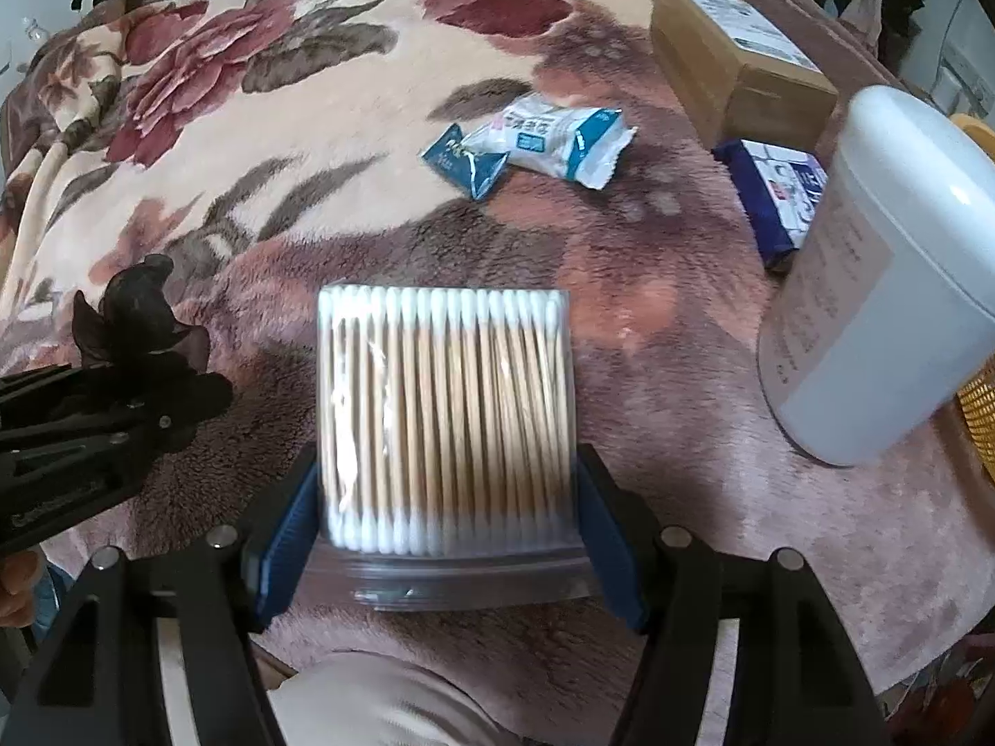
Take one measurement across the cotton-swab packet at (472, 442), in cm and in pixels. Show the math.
True size ≈ 6.5 cm
Edges: (318, 453), (576, 436)
Size in the image = √((576 - 318)² + (453 - 436)²) = 259 px
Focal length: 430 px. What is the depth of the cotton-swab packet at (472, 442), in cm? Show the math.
Distance from the camera = focal length × true size / size in the image = 430 × 6.5 / 259 = 10.8 cm
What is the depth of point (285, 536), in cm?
7.5
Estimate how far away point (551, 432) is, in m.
0.104
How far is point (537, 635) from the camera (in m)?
0.147
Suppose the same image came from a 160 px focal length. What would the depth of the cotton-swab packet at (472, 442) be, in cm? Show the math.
Distance from the camera = focal length × true size / size in the image = 160 × 6.5 / 259 = 4.0 cm
